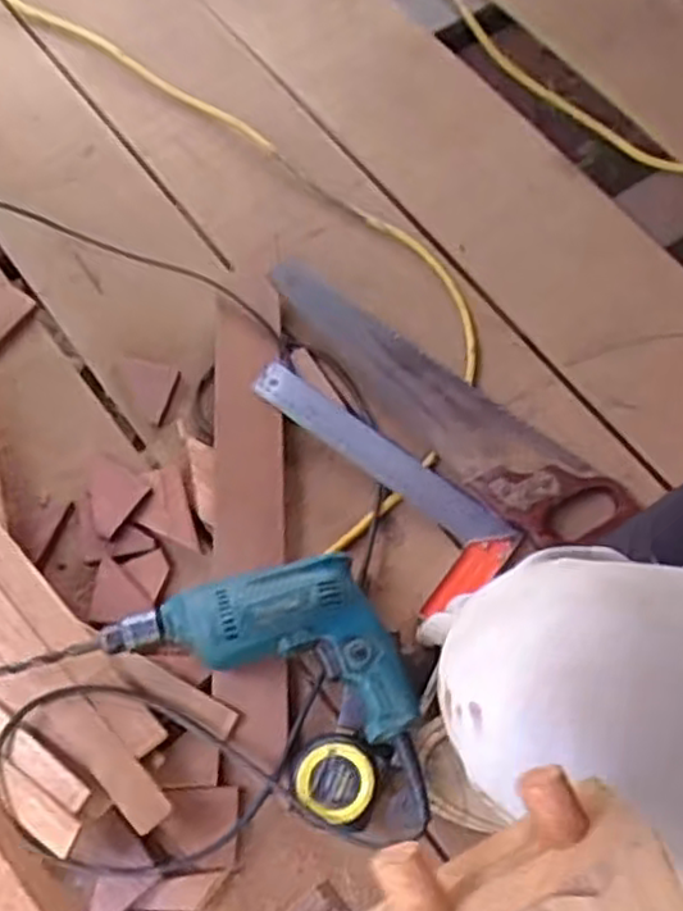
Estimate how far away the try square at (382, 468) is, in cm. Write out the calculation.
Edge pixels: (278, 361), (457, 601)
Real size: about 28.8 cm
Apparent size = sqrt((457 - 278)^2 + (601 - 361)^2) = 299 px
Focal length: about 850 px
Distance = focal length * real size / apparent size = 850 * 28.8 / 299 = 81.9 cm
